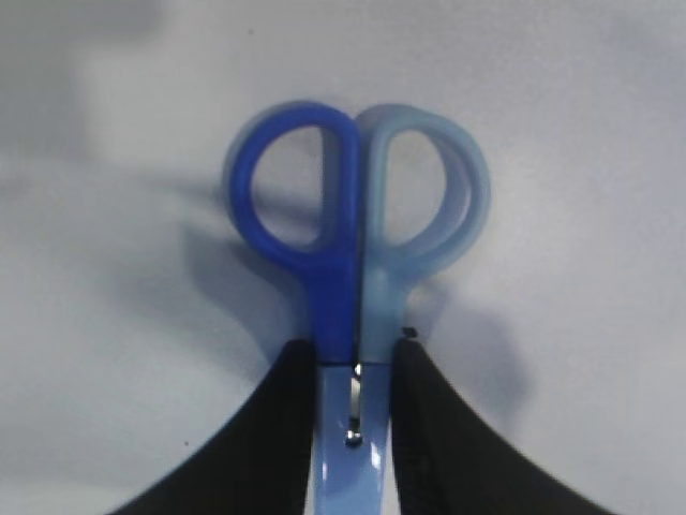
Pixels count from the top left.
Going straight from the surface at column 533, row 327 to the surface at column 466, row 359 covers 0.017 m.
Looking through the camera, the surface at column 533, row 327 is about 0.122 m away.
The distance separating the surface at column 30, row 229 and the surface at column 628, row 151 is roughly 0.123 m.
The segment joining the surface at column 121, row 163 and the surface at column 534, row 364 has a length of 0.100 m.
The camera's distance to the surface at column 121, row 163 comes out to 0.103 m.
The camera's distance to the surface at column 30, row 229 comes out to 0.104 m.
The surface at column 125, row 117 appears at a camera distance of 0.101 m.
